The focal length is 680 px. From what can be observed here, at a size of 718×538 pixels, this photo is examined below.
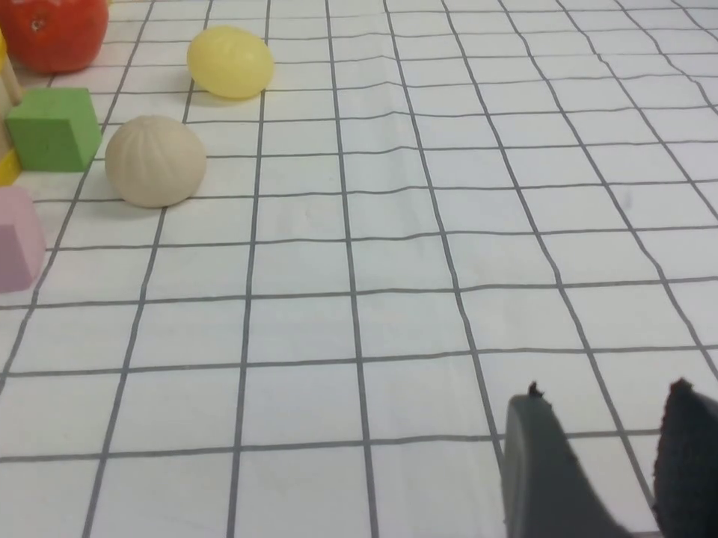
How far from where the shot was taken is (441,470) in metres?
0.244

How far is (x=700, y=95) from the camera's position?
0.452 metres

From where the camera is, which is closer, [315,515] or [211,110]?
[315,515]

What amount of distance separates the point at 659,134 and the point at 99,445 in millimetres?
354

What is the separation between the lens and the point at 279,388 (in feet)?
0.884

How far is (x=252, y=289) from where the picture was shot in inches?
12.29

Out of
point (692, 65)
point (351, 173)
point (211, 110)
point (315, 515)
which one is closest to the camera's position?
point (315, 515)

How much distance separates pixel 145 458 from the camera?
0.246 m

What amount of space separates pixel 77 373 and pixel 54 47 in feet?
0.867

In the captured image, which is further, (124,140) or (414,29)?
(414,29)

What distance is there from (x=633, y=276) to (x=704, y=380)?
62 millimetres

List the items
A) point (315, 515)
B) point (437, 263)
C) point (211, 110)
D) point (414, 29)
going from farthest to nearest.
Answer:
1. point (414, 29)
2. point (211, 110)
3. point (437, 263)
4. point (315, 515)

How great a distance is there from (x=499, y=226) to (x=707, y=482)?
252 millimetres

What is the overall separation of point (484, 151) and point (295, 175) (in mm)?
112

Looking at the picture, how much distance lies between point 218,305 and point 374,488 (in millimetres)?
113

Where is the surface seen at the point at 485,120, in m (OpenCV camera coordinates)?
(0.078, -0.092, 0.428)

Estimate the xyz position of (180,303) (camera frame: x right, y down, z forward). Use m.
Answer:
(-0.081, 0.016, 0.305)

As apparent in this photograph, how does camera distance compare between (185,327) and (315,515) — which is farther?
(185,327)

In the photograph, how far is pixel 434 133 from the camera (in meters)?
0.416

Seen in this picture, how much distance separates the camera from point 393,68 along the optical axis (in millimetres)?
481

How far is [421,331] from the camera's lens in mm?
294

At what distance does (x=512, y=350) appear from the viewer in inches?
11.27

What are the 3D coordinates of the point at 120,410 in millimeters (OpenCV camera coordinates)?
(-93, 55, 261)
